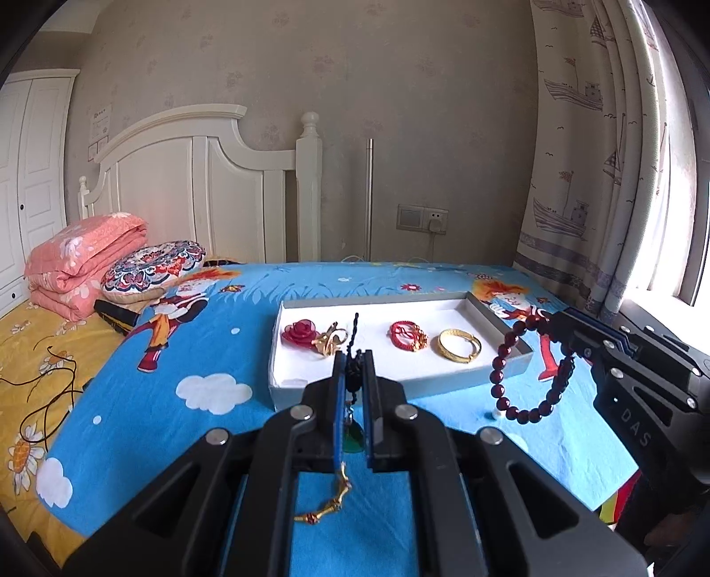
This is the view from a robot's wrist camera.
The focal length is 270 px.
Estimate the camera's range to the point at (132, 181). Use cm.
88.5 cm

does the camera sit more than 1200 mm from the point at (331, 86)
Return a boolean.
False

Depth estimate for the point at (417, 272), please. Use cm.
57.8 cm

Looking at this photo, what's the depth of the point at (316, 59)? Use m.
0.699 m

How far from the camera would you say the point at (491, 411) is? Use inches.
9.1 in

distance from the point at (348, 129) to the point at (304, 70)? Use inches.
11.7 in

